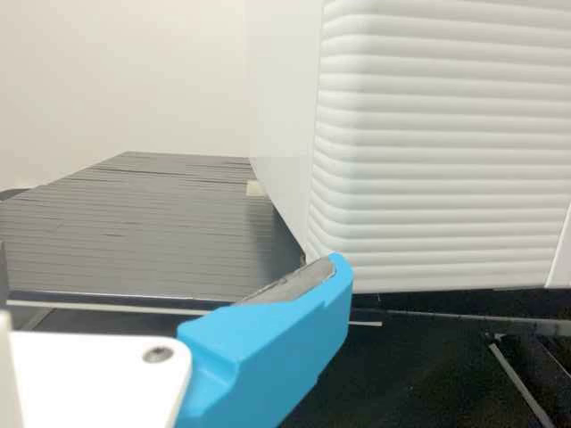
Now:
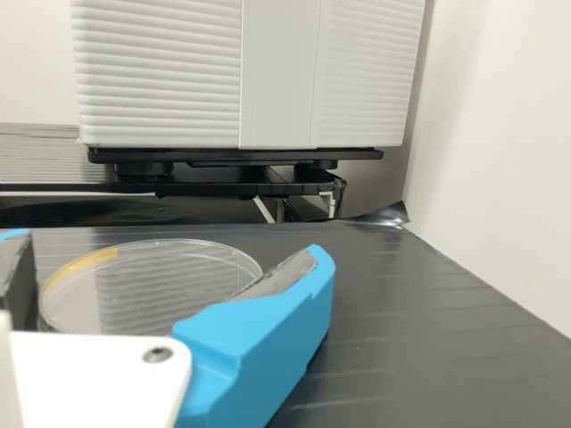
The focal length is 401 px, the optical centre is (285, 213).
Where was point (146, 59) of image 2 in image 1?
[444, 170]
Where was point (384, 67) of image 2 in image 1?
out of view
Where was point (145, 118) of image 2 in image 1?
[420, 254]
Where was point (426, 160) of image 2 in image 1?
out of view
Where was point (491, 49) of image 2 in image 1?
out of view
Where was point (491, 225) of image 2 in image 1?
out of view
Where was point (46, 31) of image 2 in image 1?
[219, 76]
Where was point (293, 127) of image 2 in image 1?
out of view
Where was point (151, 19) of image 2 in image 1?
[467, 109]
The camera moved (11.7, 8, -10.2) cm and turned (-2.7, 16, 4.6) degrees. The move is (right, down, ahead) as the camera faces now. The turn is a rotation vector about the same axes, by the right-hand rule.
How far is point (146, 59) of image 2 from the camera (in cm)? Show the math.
In image 1: (444, 170)
Lens distortion: small
Corrected for the turn = (444, 170) rotated by (2.7, -16, -4.6) degrees = (321, 147)
Shift in x = 321 - 146 = 175 px
Pixels from centre = 321 - 285 = 36 px
Depth = (focal length * move right - pixels from centre * move ahead) / shift = (401 * 11.7 - 36 * (-10.2)) / 175 = (4691.7 - (-367.2)) / 175 = 5058.9 / 175 = 28.9 cm
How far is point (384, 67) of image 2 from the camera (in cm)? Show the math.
In image 1: out of view, so can't triangulate
Estimated depth: about 37.9 cm
